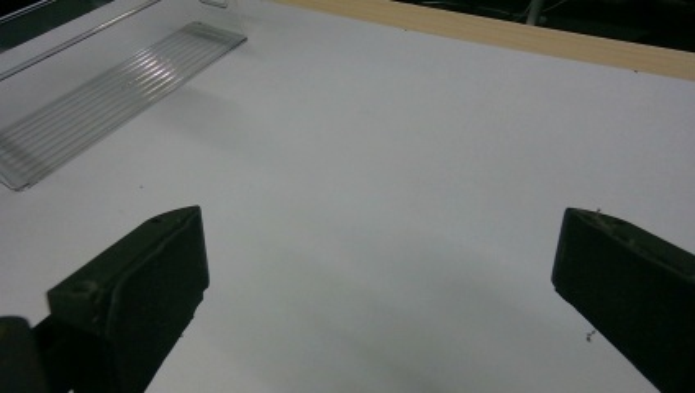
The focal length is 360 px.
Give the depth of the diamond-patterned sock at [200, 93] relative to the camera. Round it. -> Not in view
Where in the image do you see the tray, and how far from the camera (in cm)? -> [89, 90], 34 centimetres
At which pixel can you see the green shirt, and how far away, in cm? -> Not found
